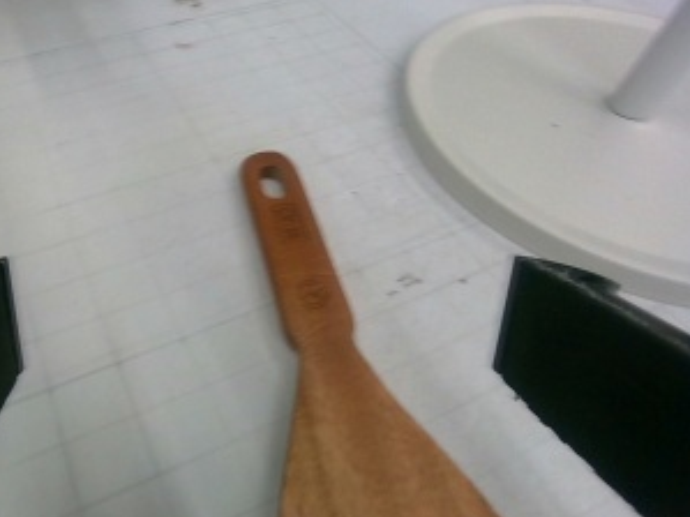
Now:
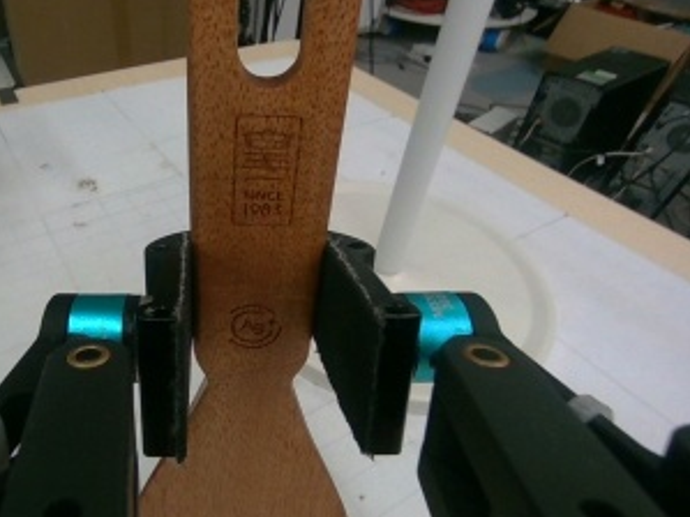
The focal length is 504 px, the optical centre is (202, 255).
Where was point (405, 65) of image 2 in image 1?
out of view
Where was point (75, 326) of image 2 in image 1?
moved
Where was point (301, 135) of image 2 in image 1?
moved
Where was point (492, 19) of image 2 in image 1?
out of view
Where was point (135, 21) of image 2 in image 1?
out of view
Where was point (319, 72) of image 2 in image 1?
moved
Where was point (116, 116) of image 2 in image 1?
out of view
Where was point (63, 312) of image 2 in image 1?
on the gripper
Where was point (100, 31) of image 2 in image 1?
out of view
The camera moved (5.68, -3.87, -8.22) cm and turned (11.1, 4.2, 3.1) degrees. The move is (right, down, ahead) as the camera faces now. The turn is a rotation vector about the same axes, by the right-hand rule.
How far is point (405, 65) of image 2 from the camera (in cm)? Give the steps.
In image 1: out of view, so can't triangulate
Depth ~ 242.2 cm
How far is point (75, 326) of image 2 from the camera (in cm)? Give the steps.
In image 1: it moved, so can't triangulate
Depth ~ 8.1 cm
